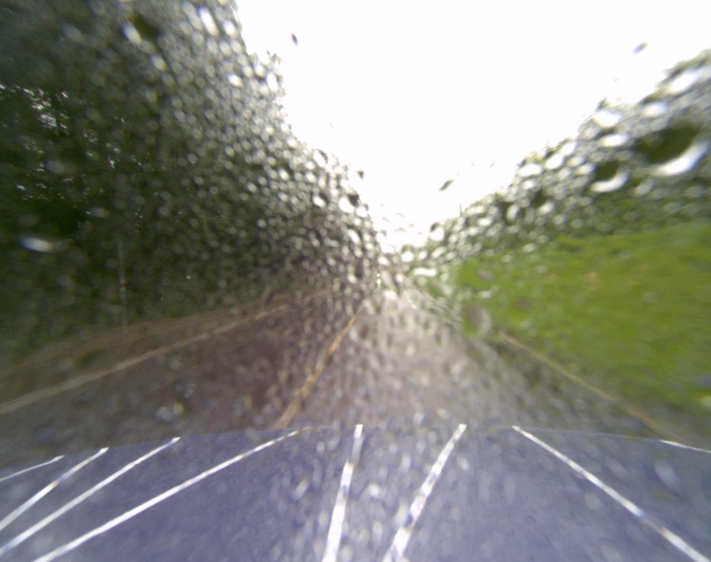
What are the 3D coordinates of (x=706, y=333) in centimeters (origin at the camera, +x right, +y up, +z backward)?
(406, -60, -349)

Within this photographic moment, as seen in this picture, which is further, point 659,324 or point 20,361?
point 20,361

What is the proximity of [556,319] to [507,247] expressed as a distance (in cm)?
1121

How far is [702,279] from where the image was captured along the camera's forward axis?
401cm

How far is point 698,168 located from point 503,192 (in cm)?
1006

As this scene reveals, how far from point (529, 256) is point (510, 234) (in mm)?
5452

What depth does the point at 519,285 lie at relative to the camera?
887cm

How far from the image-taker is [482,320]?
8109 millimetres

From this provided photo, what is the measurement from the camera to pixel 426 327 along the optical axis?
8254 millimetres

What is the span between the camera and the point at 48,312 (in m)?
8.30

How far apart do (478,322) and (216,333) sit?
23.8 feet

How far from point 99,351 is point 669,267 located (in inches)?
432

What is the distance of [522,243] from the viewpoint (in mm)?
14559

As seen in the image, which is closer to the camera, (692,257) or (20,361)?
(692,257)

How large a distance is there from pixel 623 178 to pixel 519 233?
6.53 meters

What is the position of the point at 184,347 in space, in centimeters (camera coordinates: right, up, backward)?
(-395, -152, -719)

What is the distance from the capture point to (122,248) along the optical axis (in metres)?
8.58

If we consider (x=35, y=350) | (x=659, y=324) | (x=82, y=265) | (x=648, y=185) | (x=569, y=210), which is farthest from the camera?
(x=569, y=210)

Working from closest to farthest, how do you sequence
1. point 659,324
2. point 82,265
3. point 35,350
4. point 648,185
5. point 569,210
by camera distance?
point 659,324, point 35,350, point 648,185, point 82,265, point 569,210

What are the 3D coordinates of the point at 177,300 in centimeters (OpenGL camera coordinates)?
(-680, -72, -1180)

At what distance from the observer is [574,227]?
34.2ft

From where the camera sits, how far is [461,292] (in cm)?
1213
